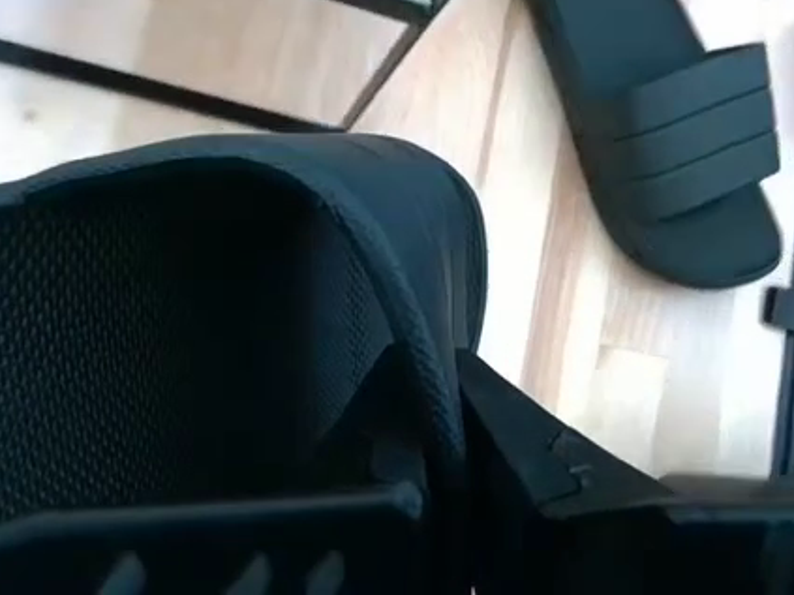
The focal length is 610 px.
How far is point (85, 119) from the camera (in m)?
0.287
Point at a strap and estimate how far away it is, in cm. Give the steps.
Pixel: (659, 198)
Edge pixels: (627, 207), (776, 154)
Span in the image = sqrt((776 - 627)**2 + (207 - 154)**2) = 158 px
Real span ~ 8.5 cm
Depth = focal length * real span / span in the image = 610 * 8.5 / 158 = 32.8 cm
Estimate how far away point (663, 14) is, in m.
0.357
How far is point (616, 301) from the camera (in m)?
0.358
